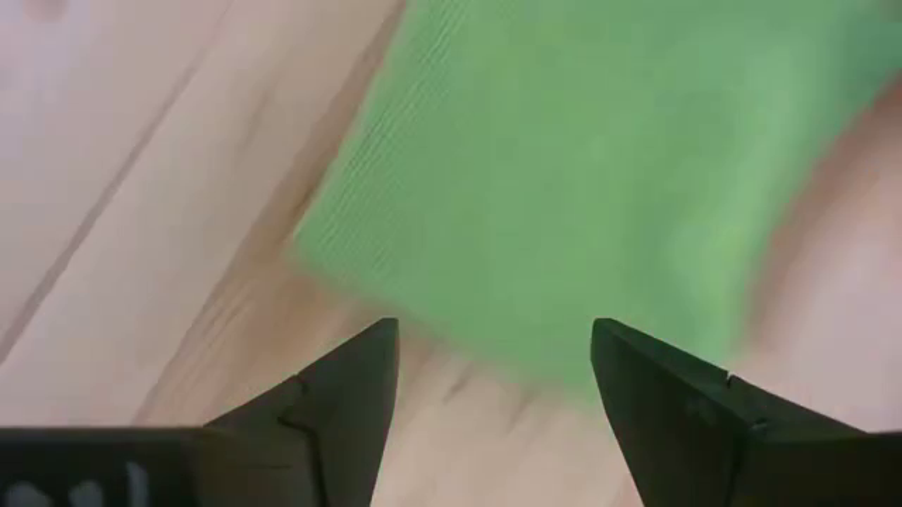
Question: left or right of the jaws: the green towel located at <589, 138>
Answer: The green towel located at <589, 138>? right.

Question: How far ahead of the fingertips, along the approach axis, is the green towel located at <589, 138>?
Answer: 9.1 cm ahead.

